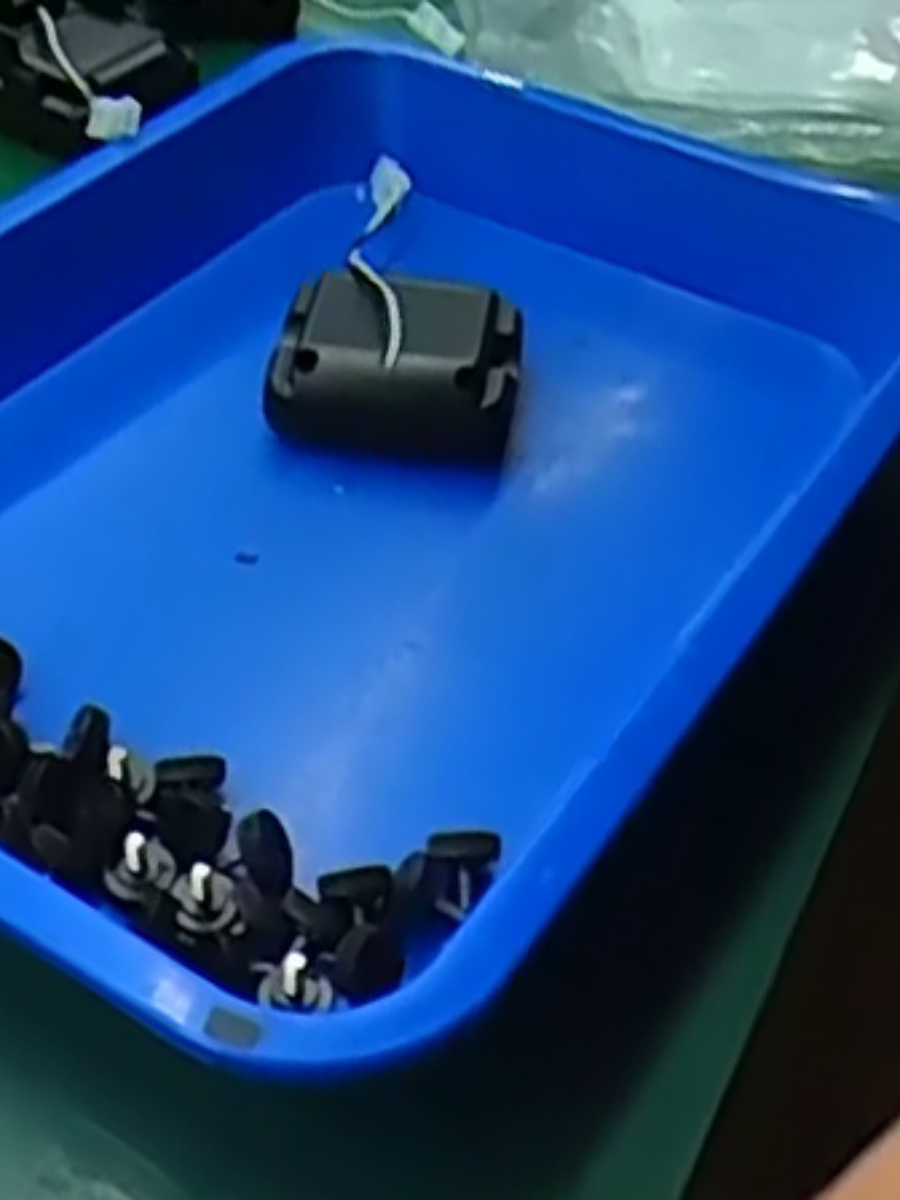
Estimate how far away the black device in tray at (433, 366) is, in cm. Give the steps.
Edge pixels: (273, 348), (520, 385)
Physical size ≈ 7.3 cm
Apparent size = √((520 - 273)² + (385 - 348)²) = 250 px
Focal length ≈ 1610 px
Distance = focal length × physical size / apparent size = 1610 × 7.3 / 250 = 47.0 cm
